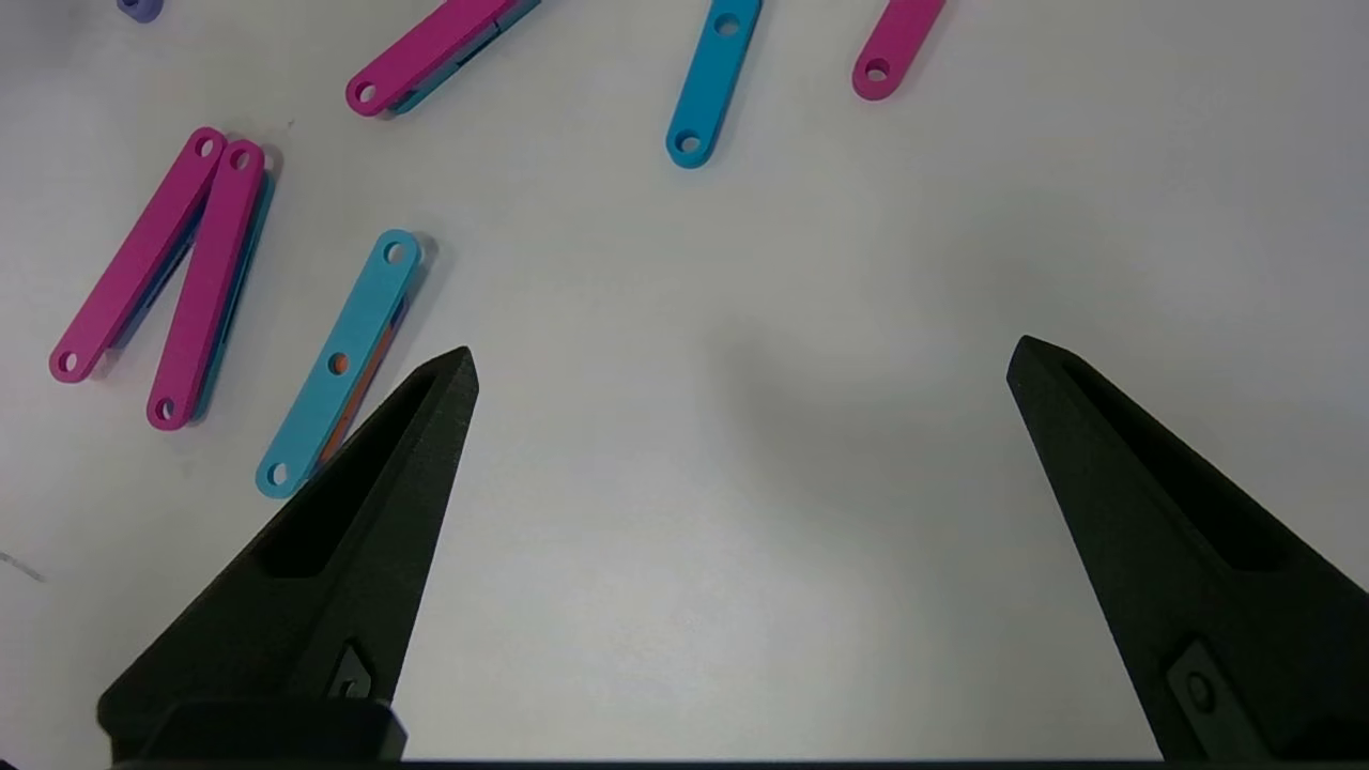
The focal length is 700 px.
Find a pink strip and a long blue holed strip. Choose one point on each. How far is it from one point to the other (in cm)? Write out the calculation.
Pink strip: at (111, 303), depth ≈ 30.1 cm
Long blue holed strip: at (311, 434), depth ≈ 27.6 cm
Offset in the image plane ≈ 11.6 cm
Depth offset = 30.1 - 27.6 = 2.5 cm
Straight-line distance = sqrt(offset in the image plane^2 + depth offset^2) = sqrt(11.6^2 + 2.5^2) = 11.9 cm
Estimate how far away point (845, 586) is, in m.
0.24
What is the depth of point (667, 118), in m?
0.28
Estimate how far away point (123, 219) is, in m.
0.32
